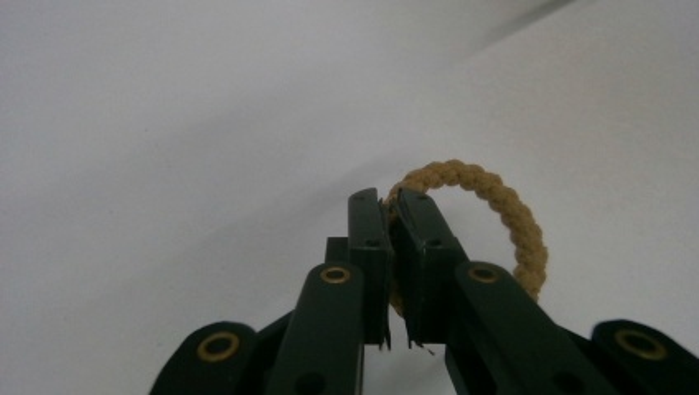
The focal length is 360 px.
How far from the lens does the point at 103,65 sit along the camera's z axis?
178mm

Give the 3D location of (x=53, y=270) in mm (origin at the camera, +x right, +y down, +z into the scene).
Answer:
(-111, 27, 133)

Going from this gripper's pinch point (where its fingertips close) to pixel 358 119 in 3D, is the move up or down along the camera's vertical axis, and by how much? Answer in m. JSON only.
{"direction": "up", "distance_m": 0.047}

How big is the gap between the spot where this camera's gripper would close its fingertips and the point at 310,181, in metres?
0.06

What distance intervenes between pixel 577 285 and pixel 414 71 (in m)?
0.13

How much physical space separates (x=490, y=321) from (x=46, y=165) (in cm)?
18.1

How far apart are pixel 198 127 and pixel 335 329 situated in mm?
141

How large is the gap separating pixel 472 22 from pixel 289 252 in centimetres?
18.7

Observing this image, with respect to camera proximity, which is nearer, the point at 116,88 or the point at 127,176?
the point at 127,176

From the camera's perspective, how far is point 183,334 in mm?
128

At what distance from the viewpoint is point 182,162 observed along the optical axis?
158 mm

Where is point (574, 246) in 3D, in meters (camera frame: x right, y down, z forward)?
(0.102, 0.022, 0.161)

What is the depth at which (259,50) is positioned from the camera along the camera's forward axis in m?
0.19

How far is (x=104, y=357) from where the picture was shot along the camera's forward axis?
12.2 centimetres

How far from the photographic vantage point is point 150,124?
16.6cm

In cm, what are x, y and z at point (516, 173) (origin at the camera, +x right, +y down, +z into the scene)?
(8.2, -1.2, 17.6)

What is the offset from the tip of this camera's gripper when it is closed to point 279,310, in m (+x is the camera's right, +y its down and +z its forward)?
(-0.036, 0.035, 0.022)

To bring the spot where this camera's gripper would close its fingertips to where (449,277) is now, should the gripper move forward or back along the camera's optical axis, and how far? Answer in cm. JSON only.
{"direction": "back", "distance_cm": 3.7}

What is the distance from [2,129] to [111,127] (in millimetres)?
44

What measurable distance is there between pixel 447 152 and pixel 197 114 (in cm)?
12.3

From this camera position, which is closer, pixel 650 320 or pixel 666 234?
pixel 650 320

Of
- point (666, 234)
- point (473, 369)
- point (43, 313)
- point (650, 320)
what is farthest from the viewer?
point (666, 234)

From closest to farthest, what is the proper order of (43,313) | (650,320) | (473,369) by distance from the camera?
(473,369) → (43,313) → (650,320)

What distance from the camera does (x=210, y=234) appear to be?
0.15 m

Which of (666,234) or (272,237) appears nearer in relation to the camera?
(272,237)

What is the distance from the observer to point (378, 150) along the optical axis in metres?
0.17

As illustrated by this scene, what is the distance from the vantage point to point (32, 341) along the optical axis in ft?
0.40
